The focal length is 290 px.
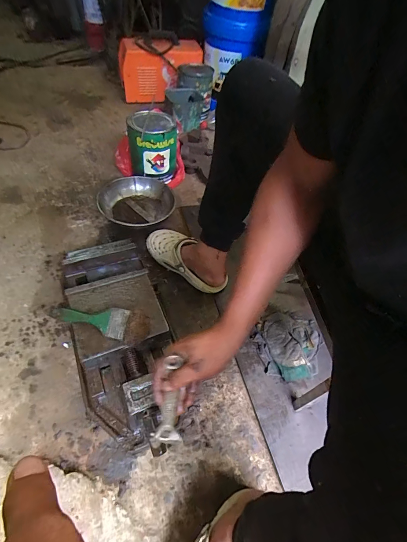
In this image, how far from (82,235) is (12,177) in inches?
18.78

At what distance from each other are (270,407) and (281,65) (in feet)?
3.634

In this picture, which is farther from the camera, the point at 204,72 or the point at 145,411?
the point at 204,72

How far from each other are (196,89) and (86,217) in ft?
2.623

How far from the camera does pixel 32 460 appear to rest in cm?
15.3

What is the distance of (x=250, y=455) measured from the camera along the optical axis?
0.565m

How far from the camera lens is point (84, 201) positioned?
1.055m

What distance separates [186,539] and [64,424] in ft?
0.997

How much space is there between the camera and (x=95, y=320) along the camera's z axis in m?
0.564

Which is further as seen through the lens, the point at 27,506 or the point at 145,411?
the point at 145,411

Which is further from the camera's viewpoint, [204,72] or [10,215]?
[204,72]

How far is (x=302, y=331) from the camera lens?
71.2 cm

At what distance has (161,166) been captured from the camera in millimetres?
1036

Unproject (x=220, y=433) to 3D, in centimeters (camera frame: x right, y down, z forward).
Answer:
(3.5, 33.3, 58.2)

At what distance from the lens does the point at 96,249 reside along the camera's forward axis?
2.365 ft

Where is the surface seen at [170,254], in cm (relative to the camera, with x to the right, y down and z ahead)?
(-9.3, -4.6, 79.7)

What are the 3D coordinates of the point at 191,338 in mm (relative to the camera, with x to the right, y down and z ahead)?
(-15, 88, 367)

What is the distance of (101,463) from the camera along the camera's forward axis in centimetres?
53.7

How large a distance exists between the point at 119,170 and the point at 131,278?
0.733 meters

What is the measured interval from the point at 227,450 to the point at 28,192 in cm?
109.4

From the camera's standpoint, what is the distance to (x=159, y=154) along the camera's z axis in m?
0.996

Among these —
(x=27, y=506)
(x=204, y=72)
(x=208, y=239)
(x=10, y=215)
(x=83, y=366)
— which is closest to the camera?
(x=27, y=506)

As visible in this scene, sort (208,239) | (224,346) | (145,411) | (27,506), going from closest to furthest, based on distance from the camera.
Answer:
1. (27,506)
2. (224,346)
3. (145,411)
4. (208,239)
